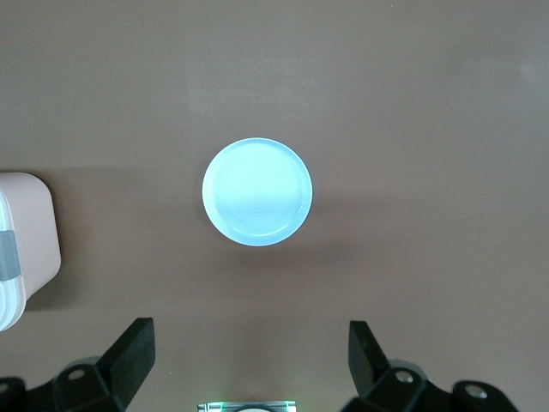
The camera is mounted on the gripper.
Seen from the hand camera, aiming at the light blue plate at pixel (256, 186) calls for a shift up.
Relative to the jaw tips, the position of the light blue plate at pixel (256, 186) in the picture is higher.
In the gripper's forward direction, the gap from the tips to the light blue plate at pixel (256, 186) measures 41.5 centimetres.
